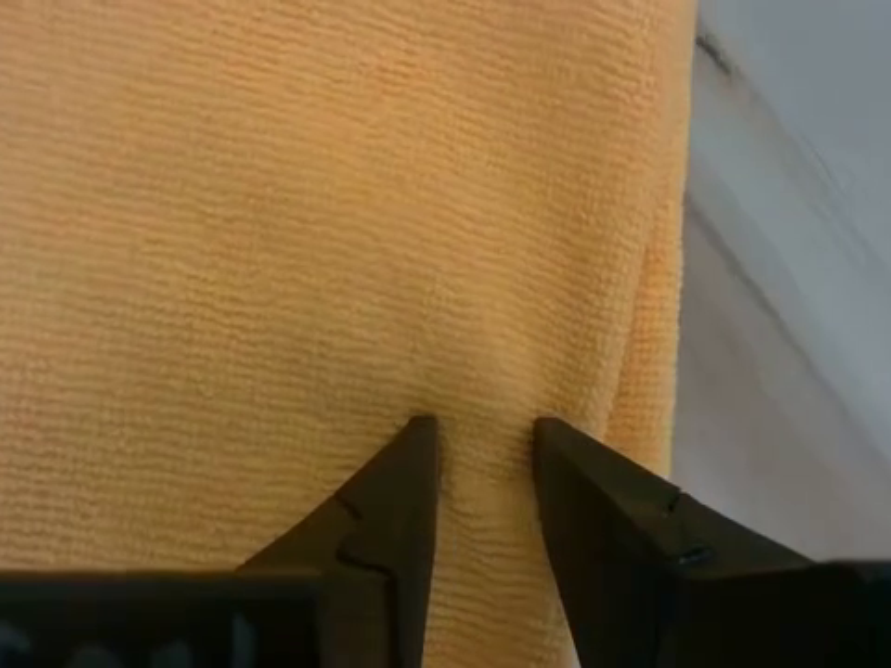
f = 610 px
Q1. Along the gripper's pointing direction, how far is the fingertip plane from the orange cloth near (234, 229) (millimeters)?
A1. Approx. 6 mm.

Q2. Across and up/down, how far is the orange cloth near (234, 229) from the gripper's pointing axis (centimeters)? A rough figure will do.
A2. 4 cm left / 4 cm up.

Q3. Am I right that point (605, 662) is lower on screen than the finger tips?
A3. Yes.

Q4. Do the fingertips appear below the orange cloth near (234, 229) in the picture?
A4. Yes.

